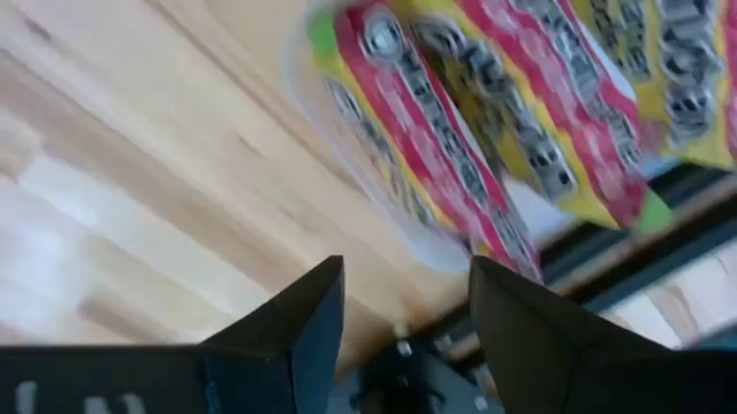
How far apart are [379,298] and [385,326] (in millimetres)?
35

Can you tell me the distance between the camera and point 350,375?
344 millimetres

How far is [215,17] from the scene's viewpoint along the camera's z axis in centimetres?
20.5

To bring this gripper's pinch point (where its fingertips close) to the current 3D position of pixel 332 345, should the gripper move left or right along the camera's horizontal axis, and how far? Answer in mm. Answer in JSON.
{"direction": "left", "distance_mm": 21}

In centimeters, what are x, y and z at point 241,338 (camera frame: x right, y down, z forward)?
(-2.2, 2.1, 6.1)

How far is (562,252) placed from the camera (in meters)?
0.282

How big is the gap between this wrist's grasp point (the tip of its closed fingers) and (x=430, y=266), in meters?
0.200

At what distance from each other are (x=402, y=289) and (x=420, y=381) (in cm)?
8.3

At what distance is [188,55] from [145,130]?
0.058 meters

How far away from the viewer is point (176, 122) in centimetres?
23.4

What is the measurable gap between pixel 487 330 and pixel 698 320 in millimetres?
356

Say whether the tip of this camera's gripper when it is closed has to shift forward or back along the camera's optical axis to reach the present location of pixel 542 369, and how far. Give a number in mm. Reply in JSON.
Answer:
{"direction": "back", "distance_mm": 41}

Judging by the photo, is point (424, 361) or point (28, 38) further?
point (424, 361)

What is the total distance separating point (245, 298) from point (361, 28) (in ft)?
0.822

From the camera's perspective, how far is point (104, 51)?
21.1 centimetres

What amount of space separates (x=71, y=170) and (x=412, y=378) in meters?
0.300

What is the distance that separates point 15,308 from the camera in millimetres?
310

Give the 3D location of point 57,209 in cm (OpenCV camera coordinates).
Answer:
(-22.5, 0.1, 26.3)

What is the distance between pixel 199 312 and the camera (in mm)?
322

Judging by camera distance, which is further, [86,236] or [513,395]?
[86,236]

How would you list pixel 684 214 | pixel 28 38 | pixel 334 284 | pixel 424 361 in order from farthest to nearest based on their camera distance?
pixel 424 361, pixel 684 214, pixel 28 38, pixel 334 284

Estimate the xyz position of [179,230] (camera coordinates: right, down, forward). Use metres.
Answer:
(-0.145, 0.016, 0.277)

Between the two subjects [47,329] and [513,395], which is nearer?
[513,395]

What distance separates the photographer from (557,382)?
2.50 inches

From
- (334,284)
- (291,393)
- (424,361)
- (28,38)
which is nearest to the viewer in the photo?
(291,393)

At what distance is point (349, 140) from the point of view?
24.6 centimetres

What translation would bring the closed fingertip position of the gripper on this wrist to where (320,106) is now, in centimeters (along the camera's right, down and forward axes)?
(-4.4, -8.2, 12.4)
